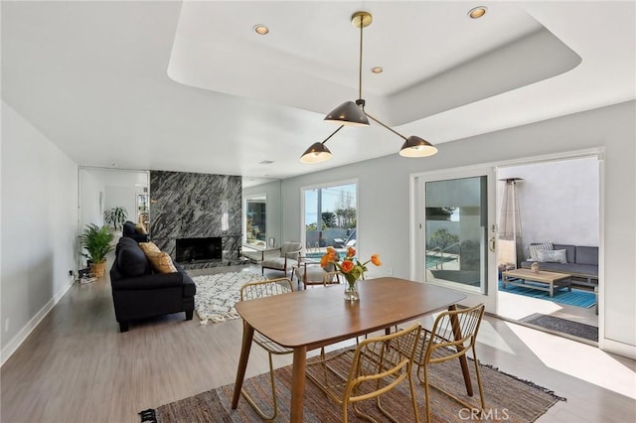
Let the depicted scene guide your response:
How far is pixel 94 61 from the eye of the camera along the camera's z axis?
2.02 metres

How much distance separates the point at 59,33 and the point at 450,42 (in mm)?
2589

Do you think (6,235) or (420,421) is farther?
(6,235)

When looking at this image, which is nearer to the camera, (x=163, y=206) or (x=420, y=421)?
(x=420, y=421)

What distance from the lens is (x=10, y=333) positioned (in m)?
2.86

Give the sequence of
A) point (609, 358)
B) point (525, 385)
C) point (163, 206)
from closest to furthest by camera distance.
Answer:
point (525, 385) < point (609, 358) < point (163, 206)

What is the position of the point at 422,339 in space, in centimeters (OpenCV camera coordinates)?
(82, 100, 234)

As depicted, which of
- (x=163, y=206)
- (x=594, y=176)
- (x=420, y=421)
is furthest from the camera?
(x=163, y=206)

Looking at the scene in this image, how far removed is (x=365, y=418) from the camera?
2.00 meters

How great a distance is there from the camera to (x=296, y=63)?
260cm

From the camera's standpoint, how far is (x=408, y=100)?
3.21 metres

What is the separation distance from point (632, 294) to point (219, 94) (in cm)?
421

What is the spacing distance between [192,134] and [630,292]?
5073 millimetres

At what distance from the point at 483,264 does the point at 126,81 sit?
14.8ft

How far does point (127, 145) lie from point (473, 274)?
549 centimetres

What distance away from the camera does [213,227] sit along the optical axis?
785cm

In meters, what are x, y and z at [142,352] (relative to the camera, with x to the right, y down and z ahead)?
(-1.73, 1.39, 2.94)

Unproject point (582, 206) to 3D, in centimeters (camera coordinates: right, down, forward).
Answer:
(521, -11, 586)

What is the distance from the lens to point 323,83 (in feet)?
9.43

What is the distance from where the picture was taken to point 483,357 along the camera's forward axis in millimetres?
2824

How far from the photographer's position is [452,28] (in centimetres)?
211

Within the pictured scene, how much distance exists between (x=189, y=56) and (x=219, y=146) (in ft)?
8.03

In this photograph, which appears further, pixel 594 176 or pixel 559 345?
pixel 594 176
